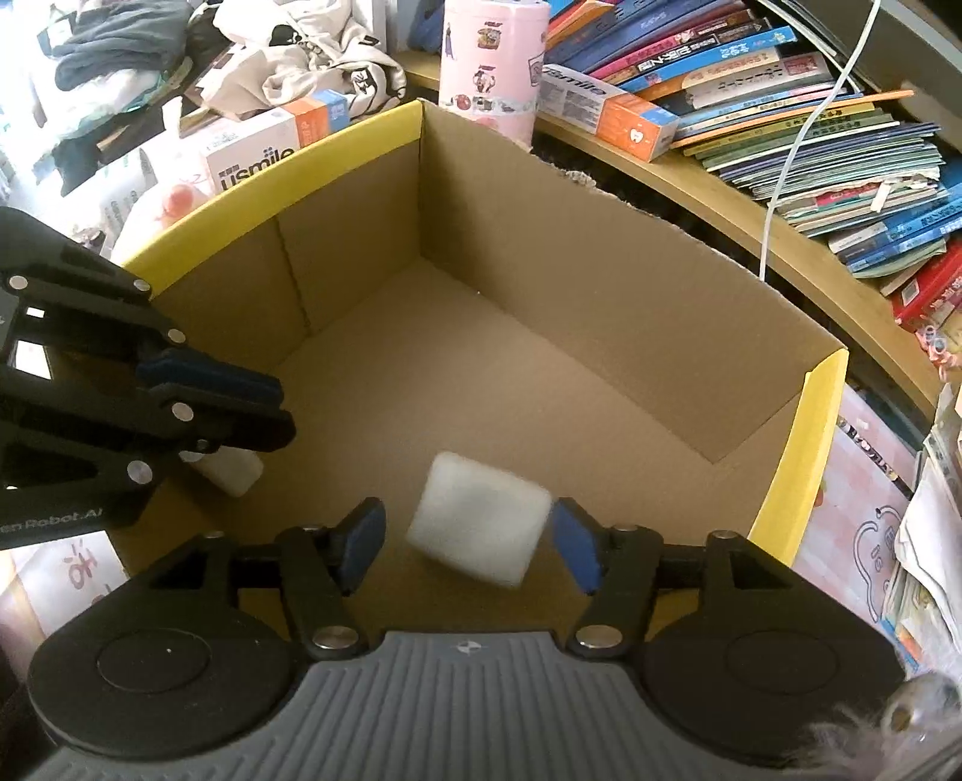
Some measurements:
will need to grip the white block @ (479, 519), how wide is it
(Unit: m) Format: JSON Answer: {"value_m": 0.049}
Which object lies further away from the lens, the pink tumbler or the cardboard box @ (602, 109)? Format: JSON Answer: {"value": "cardboard box"}
The white block @ (479, 519) is how far from the camera (m)? Format: JSON Answer: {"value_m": 0.171}
